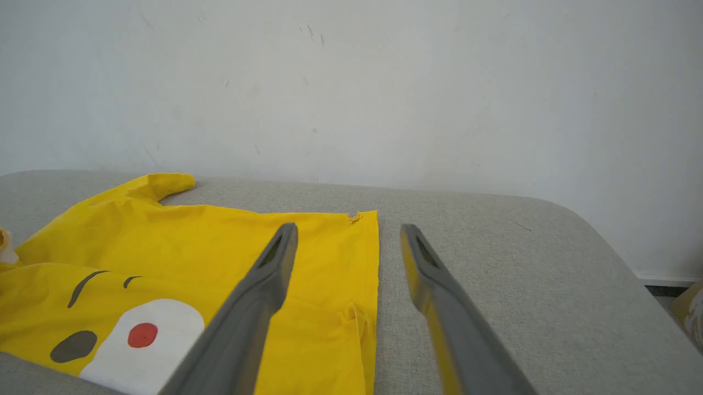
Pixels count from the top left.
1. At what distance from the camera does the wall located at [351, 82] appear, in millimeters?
457 mm.
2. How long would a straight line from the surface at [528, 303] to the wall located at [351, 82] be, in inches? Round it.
16 in.
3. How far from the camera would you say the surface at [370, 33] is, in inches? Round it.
16 in.
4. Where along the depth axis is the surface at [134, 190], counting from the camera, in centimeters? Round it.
35 cm.
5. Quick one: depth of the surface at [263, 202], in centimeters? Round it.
38 cm.
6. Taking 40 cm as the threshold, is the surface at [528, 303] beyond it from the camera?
No.
